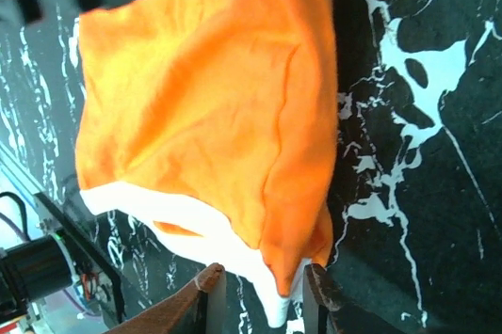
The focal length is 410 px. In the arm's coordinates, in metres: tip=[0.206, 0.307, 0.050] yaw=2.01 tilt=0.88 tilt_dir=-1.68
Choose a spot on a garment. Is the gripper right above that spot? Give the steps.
Garment: pixel (208, 139)
Spot straight below the gripper: (280, 262)
Error right in the picture: about -0.050 m
Error up in the picture: about 0.037 m
Picture right, in the arm's axes = (cos(yaw), sin(yaw)) = (cos(2.01), sin(2.01)) = (-0.425, 0.905)
Picture up, in the arm's axes = (-sin(yaw), cos(yaw)) = (-0.905, -0.425)
Move = error right * picture right + error up * picture up = -0.050 * (-0.425, 0.905) + 0.037 * (-0.905, -0.425) = (-0.012, -0.061) m
Goal = tip + move = (0.206, 0.307) + (-0.012, -0.061) = (0.194, 0.246) m
Distance to move = sqrt((-0.012)^2 + (-0.061)^2) = 0.062 m
Lined up (within 0.02 m)? 0.062 >= 0.02, so no
